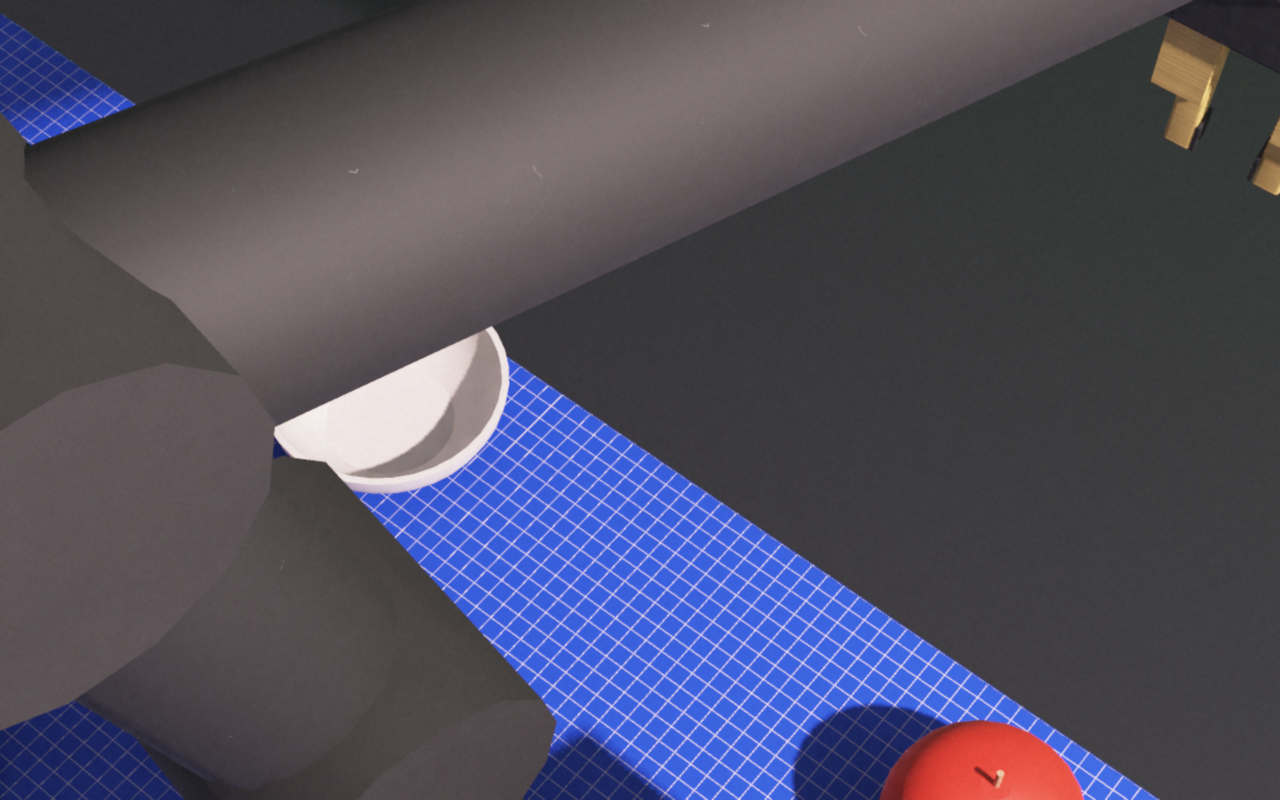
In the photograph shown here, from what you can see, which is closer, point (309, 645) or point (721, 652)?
point (309, 645)

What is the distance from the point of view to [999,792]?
0.82 metres

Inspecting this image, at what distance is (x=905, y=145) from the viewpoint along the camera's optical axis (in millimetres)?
1901

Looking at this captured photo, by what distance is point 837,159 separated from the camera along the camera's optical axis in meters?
0.58

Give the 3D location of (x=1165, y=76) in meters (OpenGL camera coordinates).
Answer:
(0.217, 0.133, -0.920)

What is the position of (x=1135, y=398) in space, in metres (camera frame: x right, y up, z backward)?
(0.391, 0.001, -1.758)

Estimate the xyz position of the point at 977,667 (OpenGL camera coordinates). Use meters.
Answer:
(0.245, -0.195, -1.622)

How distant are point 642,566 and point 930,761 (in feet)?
0.57

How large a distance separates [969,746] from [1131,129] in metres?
1.18

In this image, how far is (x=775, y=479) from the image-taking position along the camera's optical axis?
5.609 ft

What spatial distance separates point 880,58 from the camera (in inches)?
22.18

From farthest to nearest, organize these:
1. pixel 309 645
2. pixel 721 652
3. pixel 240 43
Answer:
1. pixel 240 43
2. pixel 721 652
3. pixel 309 645

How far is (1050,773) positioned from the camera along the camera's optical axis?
2.726 ft

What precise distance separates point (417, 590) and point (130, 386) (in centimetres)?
27.1

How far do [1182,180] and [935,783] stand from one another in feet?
3.81

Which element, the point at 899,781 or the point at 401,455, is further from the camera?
the point at 401,455

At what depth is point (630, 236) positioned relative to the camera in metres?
0.54

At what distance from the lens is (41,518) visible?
448 millimetres

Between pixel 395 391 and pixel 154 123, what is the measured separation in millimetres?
511

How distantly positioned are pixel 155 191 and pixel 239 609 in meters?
0.13

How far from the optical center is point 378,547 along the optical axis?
709mm

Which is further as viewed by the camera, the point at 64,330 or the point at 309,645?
the point at 309,645

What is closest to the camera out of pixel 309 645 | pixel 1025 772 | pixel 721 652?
pixel 309 645
